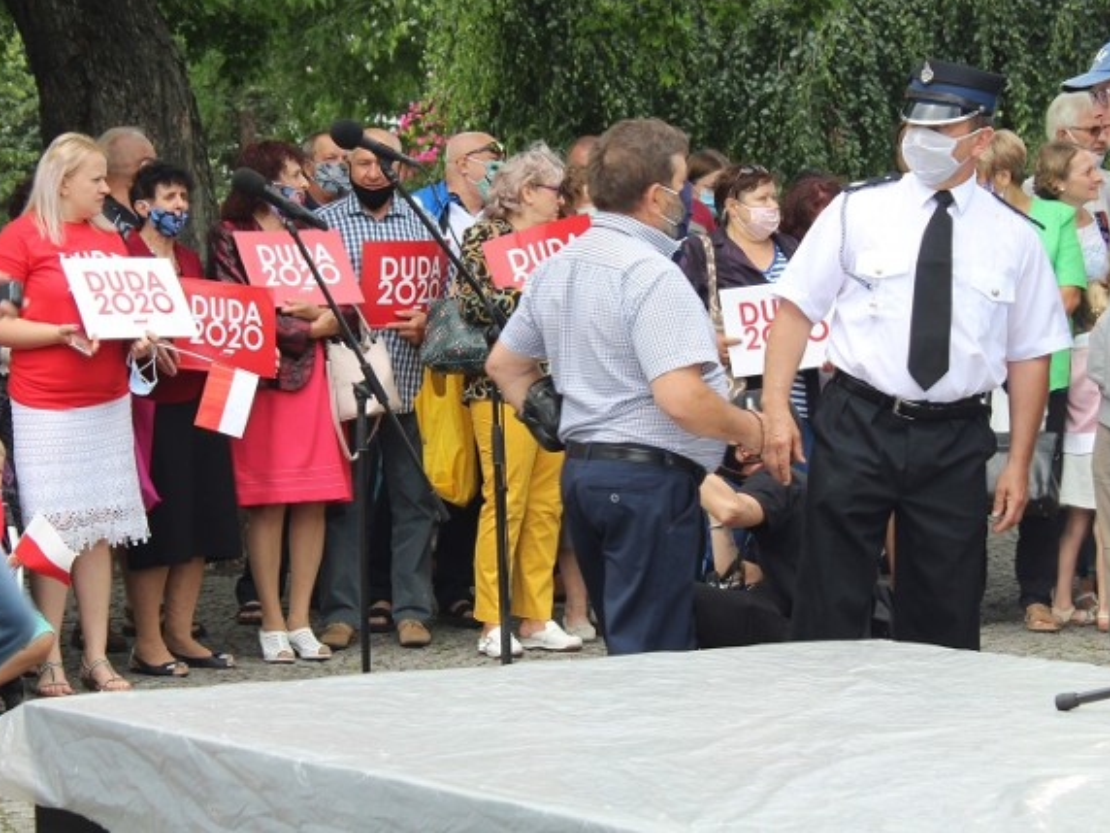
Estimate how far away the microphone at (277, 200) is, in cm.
775.0
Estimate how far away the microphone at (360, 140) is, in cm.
771.1
